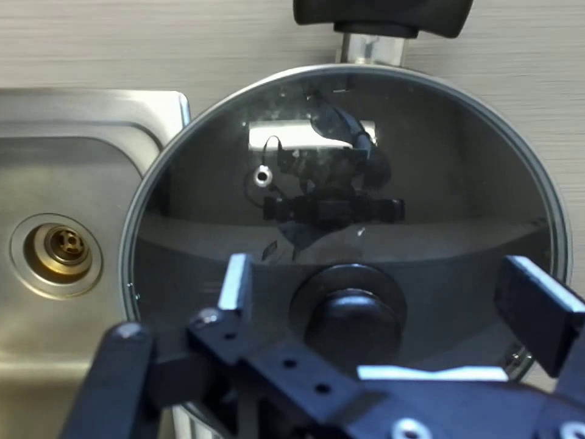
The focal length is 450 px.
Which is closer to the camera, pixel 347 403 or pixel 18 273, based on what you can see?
pixel 347 403

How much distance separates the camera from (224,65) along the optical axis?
0.32 m

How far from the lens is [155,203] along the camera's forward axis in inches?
9.94

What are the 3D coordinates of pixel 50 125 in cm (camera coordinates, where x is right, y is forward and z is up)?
(-18.0, 33.2, 7.0)

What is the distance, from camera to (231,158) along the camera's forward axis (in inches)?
9.60

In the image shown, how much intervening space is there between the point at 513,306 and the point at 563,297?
22 mm

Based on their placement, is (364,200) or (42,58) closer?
(364,200)

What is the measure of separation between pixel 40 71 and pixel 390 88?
0.25 metres

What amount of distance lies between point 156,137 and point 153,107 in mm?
22

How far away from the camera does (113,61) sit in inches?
12.45

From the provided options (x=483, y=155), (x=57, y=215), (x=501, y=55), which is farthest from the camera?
(x=57, y=215)

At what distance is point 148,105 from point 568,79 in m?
0.30

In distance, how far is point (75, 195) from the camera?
538mm

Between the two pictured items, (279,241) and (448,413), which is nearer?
(448,413)

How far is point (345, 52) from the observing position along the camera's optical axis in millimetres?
223

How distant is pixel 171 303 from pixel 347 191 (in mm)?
126

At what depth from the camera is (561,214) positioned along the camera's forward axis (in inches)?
9.43

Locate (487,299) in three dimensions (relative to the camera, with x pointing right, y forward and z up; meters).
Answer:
(0.114, 0.263, -0.047)

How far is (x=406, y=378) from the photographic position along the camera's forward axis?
9.7 centimetres

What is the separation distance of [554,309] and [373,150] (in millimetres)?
131

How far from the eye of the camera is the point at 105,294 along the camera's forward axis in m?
0.59

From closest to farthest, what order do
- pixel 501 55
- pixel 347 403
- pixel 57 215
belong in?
pixel 347 403, pixel 501 55, pixel 57 215

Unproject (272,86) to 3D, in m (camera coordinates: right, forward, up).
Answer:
(-0.010, 0.224, 0.067)
